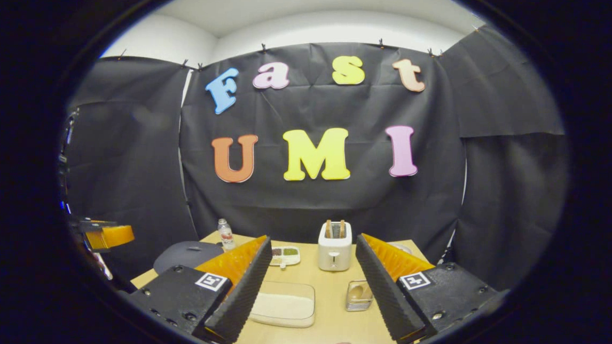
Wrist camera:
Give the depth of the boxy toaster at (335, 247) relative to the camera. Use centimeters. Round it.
The depth is 55 cm.
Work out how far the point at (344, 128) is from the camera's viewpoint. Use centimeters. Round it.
It's 89 cm away.
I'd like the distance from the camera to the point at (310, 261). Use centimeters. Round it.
Roughly 65 cm from the viewpoint.
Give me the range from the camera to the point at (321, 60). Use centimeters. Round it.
Somewhere near 89 cm.
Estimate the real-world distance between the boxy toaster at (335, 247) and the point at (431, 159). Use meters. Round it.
Somewhere around 0.75 m.
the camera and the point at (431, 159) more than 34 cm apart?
Yes.
